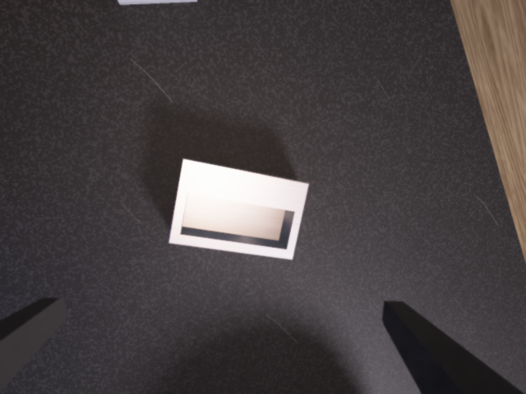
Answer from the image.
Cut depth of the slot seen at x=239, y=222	2.0 cm
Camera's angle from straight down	14°
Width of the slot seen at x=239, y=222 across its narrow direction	2.4 cm
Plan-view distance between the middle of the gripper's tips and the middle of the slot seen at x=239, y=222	1.6 cm
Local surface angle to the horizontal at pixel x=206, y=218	0°
